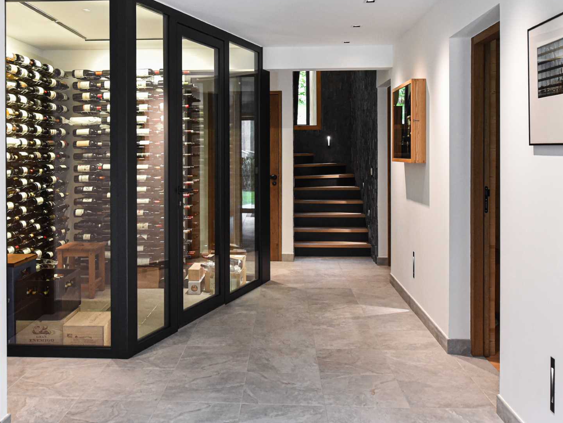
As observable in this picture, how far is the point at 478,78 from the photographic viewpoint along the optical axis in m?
3.86

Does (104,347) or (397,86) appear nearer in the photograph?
(104,347)

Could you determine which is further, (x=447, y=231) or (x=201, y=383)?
(x=447, y=231)

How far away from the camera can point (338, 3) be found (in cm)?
432

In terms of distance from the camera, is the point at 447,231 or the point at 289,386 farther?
the point at 447,231

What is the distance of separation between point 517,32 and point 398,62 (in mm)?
3097

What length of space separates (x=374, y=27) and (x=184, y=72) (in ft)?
5.99

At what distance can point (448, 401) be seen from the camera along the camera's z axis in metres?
3.22

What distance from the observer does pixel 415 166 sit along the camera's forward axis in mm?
5031

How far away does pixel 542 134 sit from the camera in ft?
8.25

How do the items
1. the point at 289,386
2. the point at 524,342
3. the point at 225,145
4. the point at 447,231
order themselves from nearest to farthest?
1. the point at 524,342
2. the point at 289,386
3. the point at 447,231
4. the point at 225,145

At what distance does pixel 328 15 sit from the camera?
4.70 meters

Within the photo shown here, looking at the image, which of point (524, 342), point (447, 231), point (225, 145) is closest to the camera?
point (524, 342)

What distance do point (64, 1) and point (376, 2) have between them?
219 centimetres

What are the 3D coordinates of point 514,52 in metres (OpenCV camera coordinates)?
(1.12, -0.76, 2.86)

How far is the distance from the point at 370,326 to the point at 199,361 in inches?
60.4

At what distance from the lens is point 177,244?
445cm

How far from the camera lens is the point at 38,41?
3620mm

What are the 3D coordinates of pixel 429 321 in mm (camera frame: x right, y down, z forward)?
(1133, 845, 4570)

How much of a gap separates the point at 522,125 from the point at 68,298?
290 cm

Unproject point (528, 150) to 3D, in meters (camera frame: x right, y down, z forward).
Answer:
(1.12, -0.28, 2.71)

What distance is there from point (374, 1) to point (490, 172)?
1.50 metres

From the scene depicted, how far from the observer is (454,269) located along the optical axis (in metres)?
4.01
